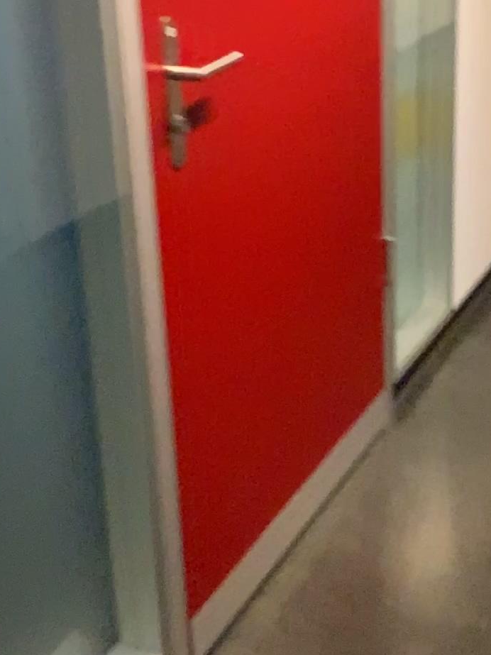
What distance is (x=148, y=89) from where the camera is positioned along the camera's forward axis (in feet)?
5.40

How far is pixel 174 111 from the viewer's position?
5.68ft

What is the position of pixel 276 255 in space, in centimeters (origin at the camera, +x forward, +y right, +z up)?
(214, 6, 14)

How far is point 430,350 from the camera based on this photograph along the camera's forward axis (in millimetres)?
3106

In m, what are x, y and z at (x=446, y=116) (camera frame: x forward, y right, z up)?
(2.91, 0.52, 0.55)

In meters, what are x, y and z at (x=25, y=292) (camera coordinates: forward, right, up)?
(1.63, -0.31, 0.05)

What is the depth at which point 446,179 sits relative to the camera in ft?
9.84

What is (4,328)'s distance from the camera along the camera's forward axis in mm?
1603

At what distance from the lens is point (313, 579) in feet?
7.47

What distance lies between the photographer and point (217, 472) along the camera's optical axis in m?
2.08

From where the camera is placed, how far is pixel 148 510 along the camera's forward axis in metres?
1.89

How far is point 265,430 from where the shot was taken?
224cm
